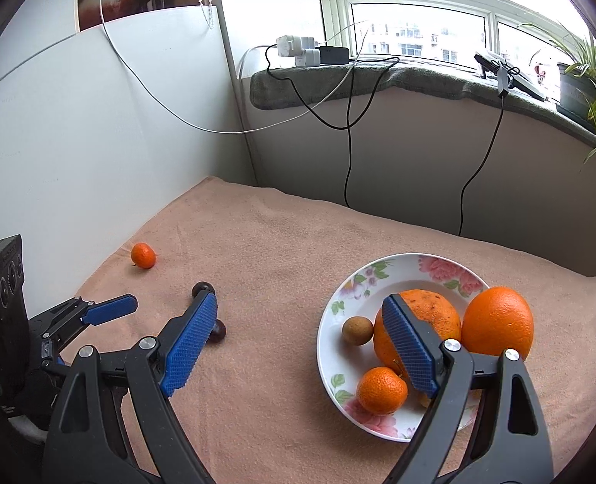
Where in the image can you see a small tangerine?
(381, 389)

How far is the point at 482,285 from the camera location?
180 mm

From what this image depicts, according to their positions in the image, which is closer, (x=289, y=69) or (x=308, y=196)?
(x=289, y=69)

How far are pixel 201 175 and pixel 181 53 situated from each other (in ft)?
0.869

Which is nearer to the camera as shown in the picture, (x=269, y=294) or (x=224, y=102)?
(x=269, y=294)

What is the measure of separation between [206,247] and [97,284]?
21.3cm

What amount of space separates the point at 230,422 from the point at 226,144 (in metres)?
0.519

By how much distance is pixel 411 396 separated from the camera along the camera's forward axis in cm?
14.5

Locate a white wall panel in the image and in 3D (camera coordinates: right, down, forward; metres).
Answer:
(103,142), at (-0.303, -0.150, 0.252)

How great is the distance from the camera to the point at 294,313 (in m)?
0.232

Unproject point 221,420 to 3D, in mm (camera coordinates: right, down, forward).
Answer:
(-66, 157, 155)

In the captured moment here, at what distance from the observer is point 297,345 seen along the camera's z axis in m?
0.208

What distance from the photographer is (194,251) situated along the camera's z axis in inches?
12.53

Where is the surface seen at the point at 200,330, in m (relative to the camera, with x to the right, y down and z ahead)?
(-0.042, 0.039, 0.092)

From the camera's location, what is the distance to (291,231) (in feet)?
1.041

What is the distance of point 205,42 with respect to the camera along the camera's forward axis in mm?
327

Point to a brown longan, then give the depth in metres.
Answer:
(357,330), 0.171 metres

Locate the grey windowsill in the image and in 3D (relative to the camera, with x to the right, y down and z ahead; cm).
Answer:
(412, 80), at (17.9, -24.8, 27.4)

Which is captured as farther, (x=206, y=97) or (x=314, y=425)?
(x=206, y=97)

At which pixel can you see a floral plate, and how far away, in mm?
(404, 264), 221 mm

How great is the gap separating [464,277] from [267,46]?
0.627 meters

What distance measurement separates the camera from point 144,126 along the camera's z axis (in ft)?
1.011
